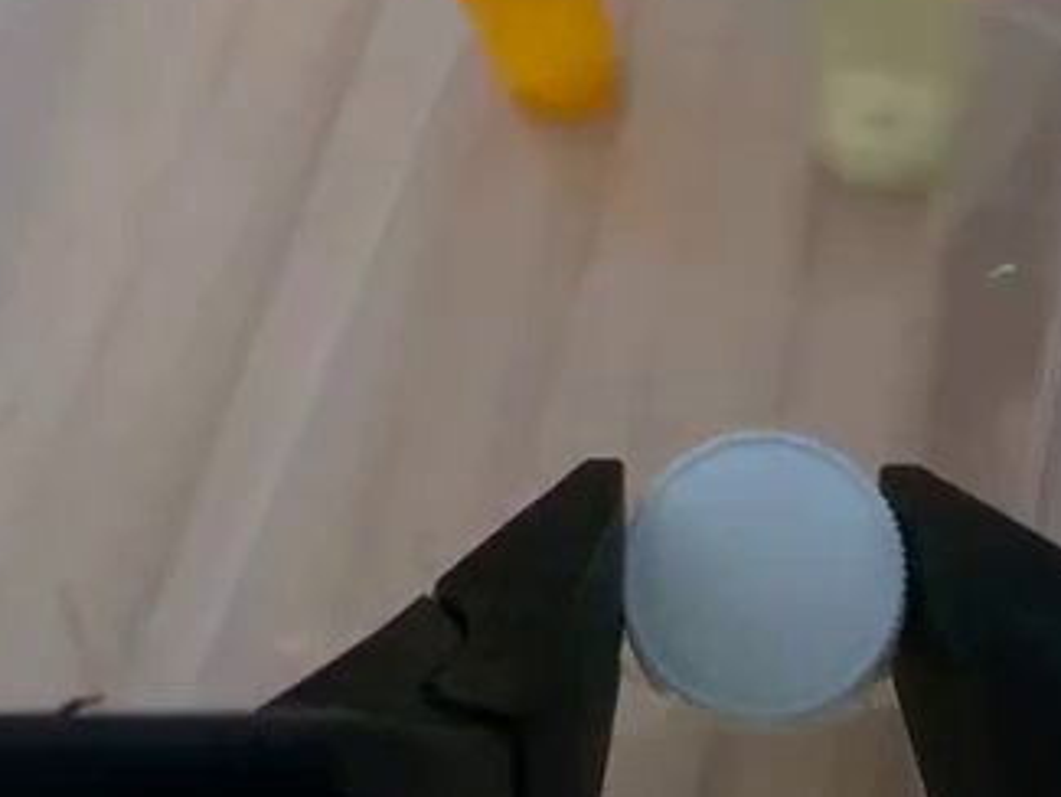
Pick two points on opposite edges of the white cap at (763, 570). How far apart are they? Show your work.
Actual size ≈ 2.6 cm
Opposite edges: (763, 432), (763, 723)
Size in the image = 723 - 432 = 291 px
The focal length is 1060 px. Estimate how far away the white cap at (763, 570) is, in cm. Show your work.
Depth = focal length × actual size / size in the image = 1060 × 2.6 / 291 = 9.5 cm
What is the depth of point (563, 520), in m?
0.09
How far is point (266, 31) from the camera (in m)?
0.21
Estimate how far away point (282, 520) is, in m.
0.17
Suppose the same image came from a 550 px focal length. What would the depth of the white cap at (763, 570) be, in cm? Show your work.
Depth = focal length × actual size / size in the image = 550 × 2.6 / 291 = 4.9 cm
